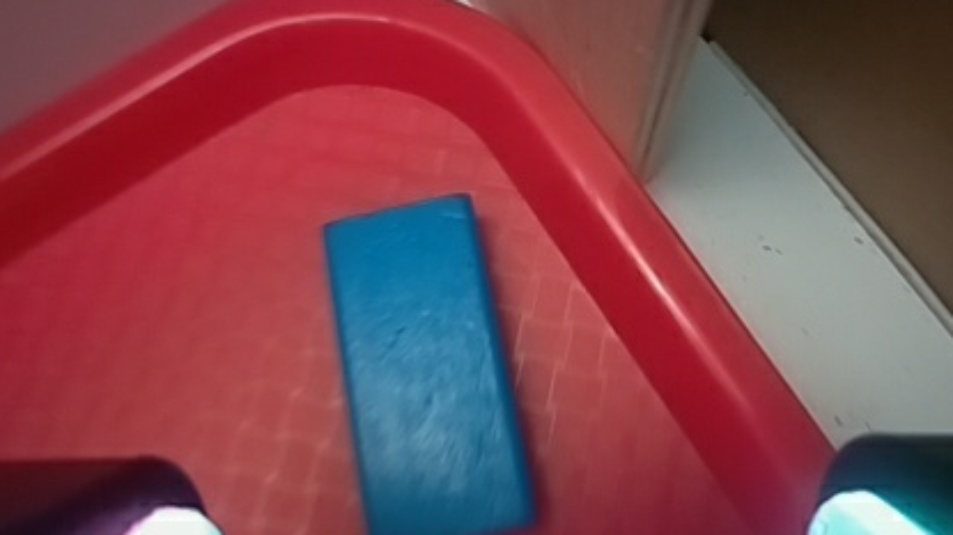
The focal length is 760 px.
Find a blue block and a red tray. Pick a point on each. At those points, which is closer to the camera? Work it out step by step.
Blue block: pixel (430, 400), depth ≈ 13.9 cm
Red tray: pixel (99, 285), depth ≈ 16.3 cm
Comparison: 13.9 < 16.3
Closer: blue block
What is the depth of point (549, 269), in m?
0.16
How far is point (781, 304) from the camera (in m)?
0.16
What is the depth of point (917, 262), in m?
0.15
